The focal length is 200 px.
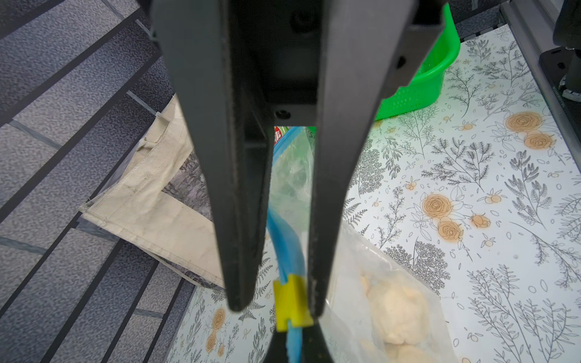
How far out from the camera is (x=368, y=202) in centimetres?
39.7

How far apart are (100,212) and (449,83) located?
686 mm

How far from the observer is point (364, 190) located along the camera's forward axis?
0.416m

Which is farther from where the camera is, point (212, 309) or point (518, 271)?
point (212, 309)

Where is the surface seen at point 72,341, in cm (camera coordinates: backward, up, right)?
(-39.5, -29.2, -42.9)

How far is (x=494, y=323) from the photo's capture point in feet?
0.758

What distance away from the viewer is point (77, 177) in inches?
16.81

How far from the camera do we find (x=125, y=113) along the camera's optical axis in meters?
0.503

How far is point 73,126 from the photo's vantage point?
0.430 m

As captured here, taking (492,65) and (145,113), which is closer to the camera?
(492,65)

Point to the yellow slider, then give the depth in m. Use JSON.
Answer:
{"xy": [292, 302], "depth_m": 0.077}

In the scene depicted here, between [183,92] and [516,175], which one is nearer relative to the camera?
[183,92]

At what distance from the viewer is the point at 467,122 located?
0.368 meters

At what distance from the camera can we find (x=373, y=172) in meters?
0.426

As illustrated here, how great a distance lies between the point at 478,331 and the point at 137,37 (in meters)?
0.866

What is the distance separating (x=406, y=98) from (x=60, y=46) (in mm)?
724

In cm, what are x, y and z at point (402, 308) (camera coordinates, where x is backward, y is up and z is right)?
(-23.4, -13.8, 12.5)

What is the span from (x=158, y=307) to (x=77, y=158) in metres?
0.370
